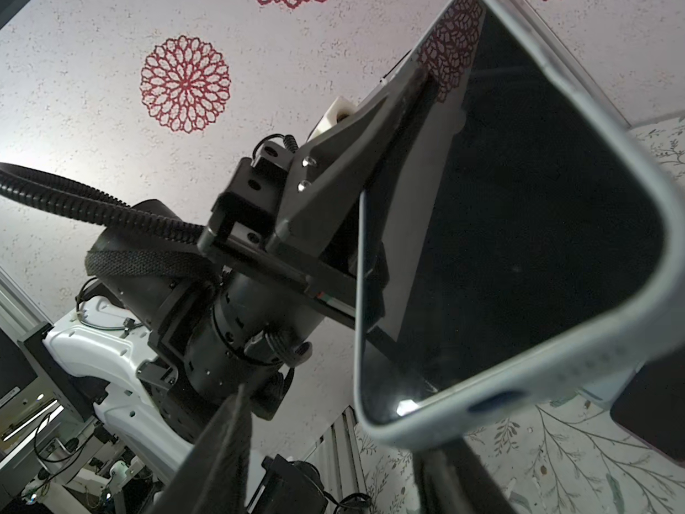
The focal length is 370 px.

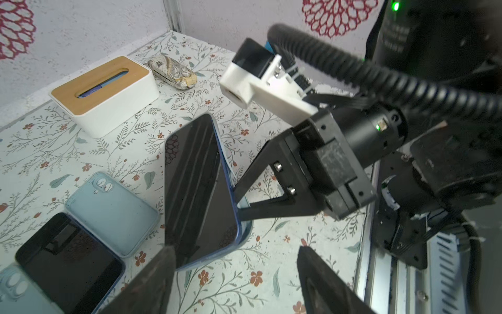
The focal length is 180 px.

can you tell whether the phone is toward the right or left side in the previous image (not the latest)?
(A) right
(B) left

(A) right

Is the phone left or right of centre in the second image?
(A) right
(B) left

(B) left

